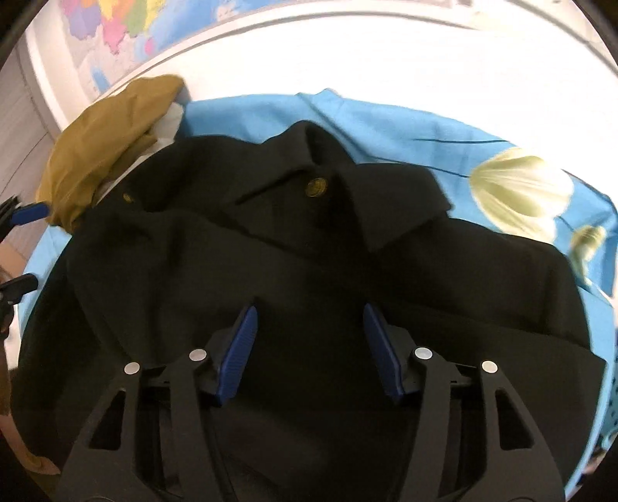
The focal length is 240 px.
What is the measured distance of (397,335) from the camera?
3.59 inches

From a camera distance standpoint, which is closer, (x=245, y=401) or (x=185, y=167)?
(x=245, y=401)

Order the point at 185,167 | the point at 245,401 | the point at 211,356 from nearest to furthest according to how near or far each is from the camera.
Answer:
1. the point at 211,356
2. the point at 245,401
3. the point at 185,167

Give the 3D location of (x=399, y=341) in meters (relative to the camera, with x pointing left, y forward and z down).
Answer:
(-0.037, 0.087, 0.036)

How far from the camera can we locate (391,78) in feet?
0.602

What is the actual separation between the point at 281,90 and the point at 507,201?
0.293 metres

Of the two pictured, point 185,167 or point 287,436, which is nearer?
point 287,436

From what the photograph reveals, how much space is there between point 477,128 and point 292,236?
21.9 cm

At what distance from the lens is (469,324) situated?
0.364ft

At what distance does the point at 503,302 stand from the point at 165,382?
0.184 meters

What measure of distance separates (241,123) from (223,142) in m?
0.059

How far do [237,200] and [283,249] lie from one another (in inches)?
2.36

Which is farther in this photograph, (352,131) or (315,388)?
(352,131)

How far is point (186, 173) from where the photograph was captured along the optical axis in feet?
0.741

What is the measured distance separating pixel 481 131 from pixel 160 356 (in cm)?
33.8

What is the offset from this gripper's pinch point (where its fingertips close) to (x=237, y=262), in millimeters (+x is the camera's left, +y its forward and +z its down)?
(48, 25, -30)

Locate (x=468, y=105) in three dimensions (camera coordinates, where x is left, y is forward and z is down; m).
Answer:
(-0.158, 0.163, -0.144)

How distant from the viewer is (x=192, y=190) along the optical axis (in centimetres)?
21.6

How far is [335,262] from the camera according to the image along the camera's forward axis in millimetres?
147

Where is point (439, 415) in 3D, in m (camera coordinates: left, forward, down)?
(-0.037, 0.047, 0.046)

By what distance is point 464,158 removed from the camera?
200 millimetres

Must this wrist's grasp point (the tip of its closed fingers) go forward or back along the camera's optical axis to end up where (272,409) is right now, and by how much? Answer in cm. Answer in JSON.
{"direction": "back", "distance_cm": 2.4}

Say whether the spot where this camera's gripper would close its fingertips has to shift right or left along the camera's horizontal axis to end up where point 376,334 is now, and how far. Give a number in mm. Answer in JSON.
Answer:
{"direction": "right", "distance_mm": 29}

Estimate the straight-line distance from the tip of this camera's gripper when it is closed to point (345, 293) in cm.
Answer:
2.5

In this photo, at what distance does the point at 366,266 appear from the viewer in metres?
0.141

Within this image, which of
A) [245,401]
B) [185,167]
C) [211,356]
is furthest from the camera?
[185,167]

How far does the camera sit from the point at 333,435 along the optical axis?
9.4 centimetres
